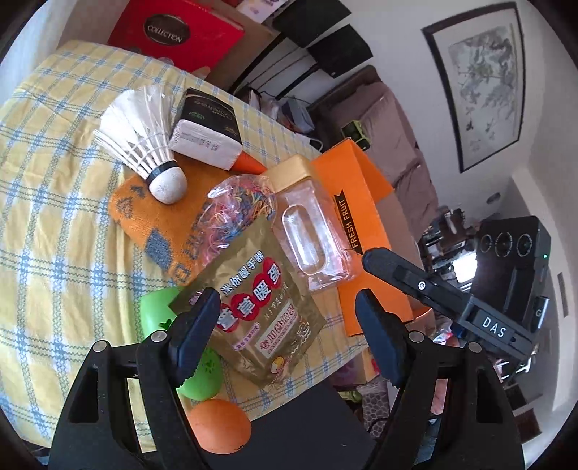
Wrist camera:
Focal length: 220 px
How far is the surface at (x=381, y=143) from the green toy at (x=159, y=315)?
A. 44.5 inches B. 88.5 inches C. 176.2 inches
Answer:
A.
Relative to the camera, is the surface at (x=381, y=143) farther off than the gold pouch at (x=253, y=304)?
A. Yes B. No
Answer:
A.
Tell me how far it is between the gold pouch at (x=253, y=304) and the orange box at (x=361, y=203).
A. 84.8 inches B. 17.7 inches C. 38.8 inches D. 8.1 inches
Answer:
D.
